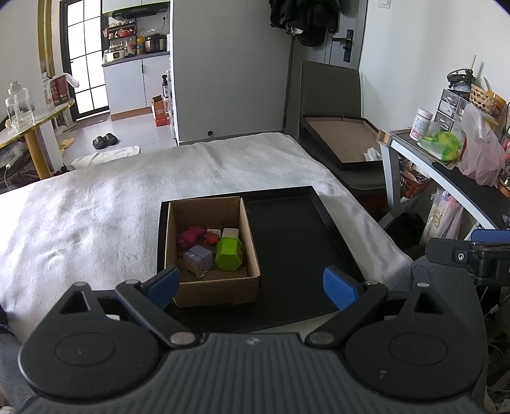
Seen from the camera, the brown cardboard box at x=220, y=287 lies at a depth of 36.5 cm.
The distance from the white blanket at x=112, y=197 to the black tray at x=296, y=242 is 57.0 cm.
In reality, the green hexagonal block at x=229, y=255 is 5.1 cm wide.
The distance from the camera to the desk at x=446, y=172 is 41.2 cm.
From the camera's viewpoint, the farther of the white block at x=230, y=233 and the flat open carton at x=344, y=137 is the flat open carton.
